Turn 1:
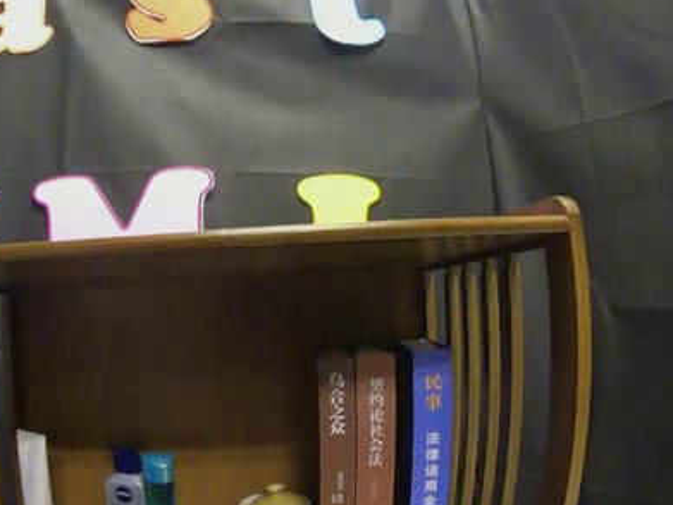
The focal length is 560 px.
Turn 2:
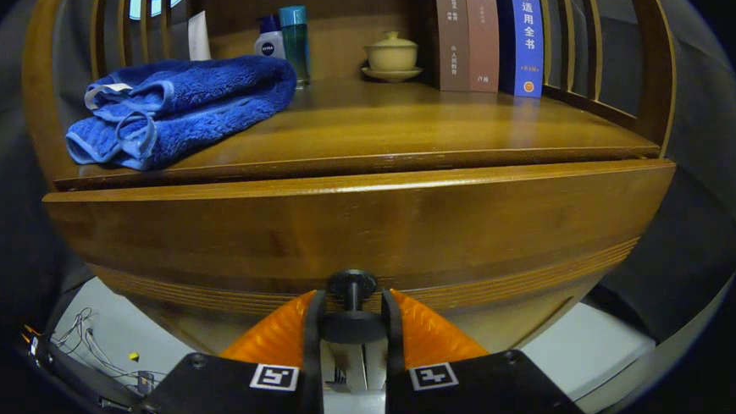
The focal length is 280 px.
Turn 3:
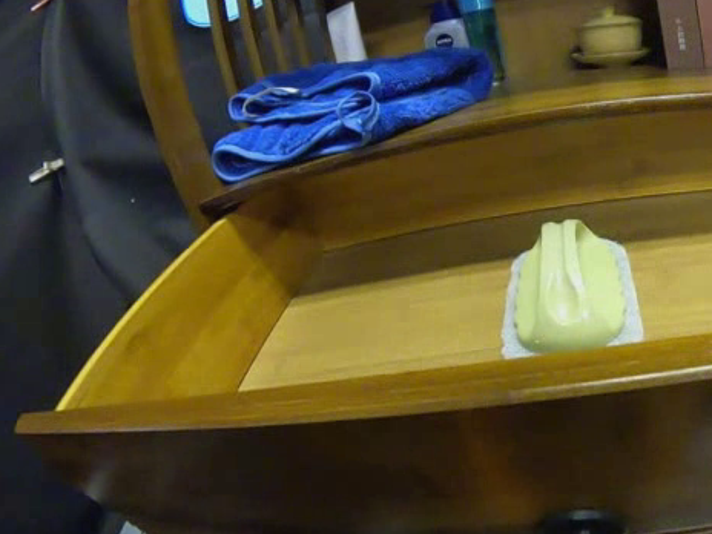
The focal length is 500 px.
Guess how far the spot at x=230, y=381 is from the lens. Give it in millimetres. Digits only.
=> 350
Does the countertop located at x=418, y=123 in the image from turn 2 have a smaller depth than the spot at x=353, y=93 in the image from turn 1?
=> Yes
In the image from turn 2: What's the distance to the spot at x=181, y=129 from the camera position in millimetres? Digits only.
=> 130
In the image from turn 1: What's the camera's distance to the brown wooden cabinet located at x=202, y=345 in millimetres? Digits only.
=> 669
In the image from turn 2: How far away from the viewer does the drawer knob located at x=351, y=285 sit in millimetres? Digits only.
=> 129
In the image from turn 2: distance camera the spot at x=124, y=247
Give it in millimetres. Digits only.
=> 123
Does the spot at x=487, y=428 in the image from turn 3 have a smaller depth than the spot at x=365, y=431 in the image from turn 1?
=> Yes
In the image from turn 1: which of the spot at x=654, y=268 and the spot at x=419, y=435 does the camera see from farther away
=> spot at x=654, y=268
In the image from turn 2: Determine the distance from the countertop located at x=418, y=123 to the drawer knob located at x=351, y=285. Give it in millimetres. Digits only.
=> 119
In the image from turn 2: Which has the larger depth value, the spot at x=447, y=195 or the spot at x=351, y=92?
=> spot at x=351, y=92
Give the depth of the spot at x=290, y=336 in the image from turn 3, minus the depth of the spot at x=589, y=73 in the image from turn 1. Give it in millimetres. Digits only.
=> -635
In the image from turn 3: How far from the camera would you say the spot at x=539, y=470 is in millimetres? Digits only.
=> 102
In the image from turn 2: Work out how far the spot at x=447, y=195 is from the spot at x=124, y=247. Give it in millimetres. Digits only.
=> 190
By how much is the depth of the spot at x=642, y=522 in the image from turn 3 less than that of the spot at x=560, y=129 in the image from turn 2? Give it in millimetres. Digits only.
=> 56
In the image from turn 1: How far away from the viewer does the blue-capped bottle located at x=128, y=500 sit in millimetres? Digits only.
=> 566
